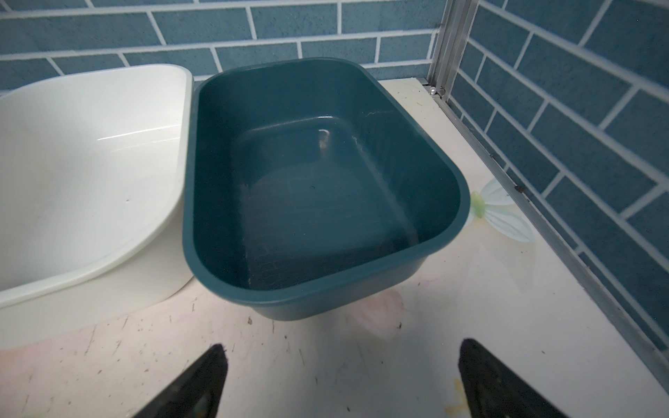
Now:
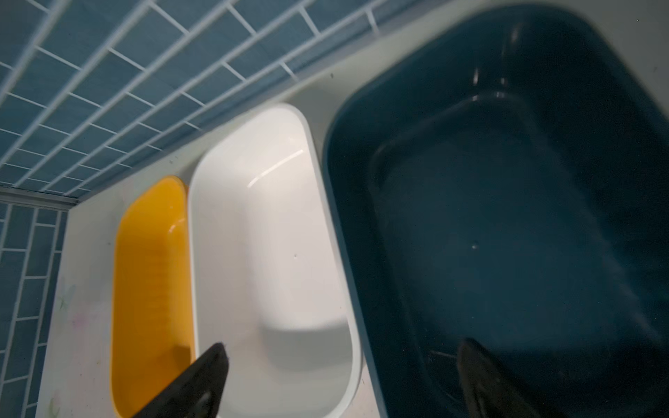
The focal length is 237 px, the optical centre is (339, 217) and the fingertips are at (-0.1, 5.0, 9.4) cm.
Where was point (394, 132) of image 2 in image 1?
[263, 122]
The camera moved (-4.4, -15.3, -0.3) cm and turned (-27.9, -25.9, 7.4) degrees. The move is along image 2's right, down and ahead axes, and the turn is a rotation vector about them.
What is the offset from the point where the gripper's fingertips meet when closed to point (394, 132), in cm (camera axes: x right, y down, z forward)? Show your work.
Match in image 1: (263, 122)
Lens distortion: small
With the camera's turn undone = (263, 122) rotated by (27.9, 25.9, -7.4) degrees = (342, -40)
Shift in y = -40 - 132 = -172 px
Pixels from centre = -40 - 217 = -257 px
Depth = (focal length · move down - pixels from centre · move ahead) / shift = (237 · (-15.3) - (-257) · (-0.3)) / (-172) = (-3626.1 - 77.1) / (-172) = -3703.2 / (-172) = 21.5 cm
Right of the camera ≈ 5.0 cm
Down from the camera ≈ -7.3 cm
From the fingertips = (right, down, depth) - fingertips = (5.0, -7.3, 21.5) - (-0.1, 5.0, 9.4) = (5.1, -12.3, 12.1) cm
Would the fingertips close on that exact spot? no
